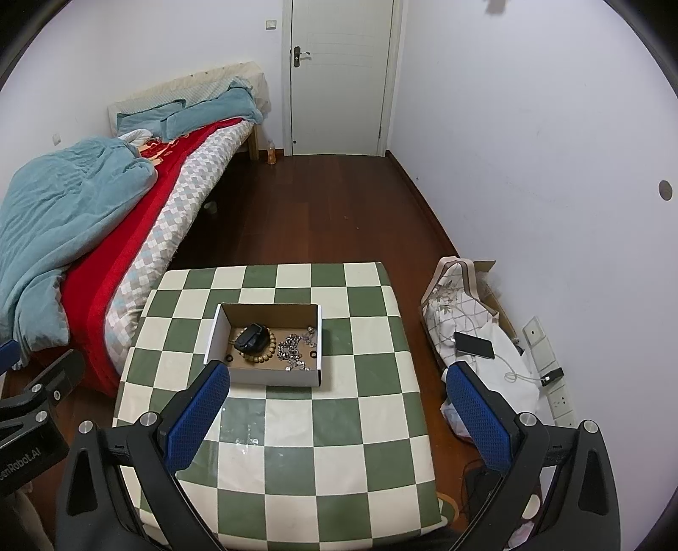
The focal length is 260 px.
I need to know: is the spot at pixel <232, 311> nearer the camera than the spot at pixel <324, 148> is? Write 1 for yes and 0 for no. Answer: 1
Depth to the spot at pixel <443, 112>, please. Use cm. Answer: 114.4
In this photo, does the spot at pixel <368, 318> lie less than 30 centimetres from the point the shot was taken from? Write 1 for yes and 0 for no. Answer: 0
